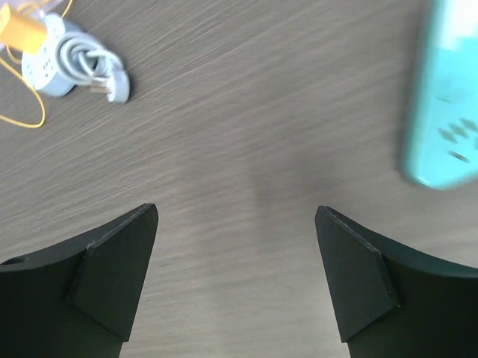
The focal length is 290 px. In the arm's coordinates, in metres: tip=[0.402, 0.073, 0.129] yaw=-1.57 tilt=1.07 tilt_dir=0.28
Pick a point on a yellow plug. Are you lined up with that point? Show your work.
Yellow plug: pixel (22, 33)
Going straight down, the gripper lands at: (294, 215)
Offset right in the image ≈ -0.313 m
Offset up in the image ≈ 0.216 m
Image right, in the arm's axes = (cos(yaw), sin(yaw)) = (cos(-1.57), sin(-1.57)) = (0.001, -1.000)
Image up, in the arm's axes = (-sin(yaw), cos(yaw)) = (1.000, 0.001)
Move = offset right · image right + offset up · image up = -0.313 · (0.001, -1.000) + 0.216 · (1.000, 0.001) = (0.216, 0.313) m
Target = tip + move = (0.402, 0.073) + (0.216, 0.313) = (0.618, 0.386) m
Length of the move = √(0.216² + 0.313²) = 0.380 m
Lined up (within 0.02 m)? 0.380 ≥ 0.02, so no
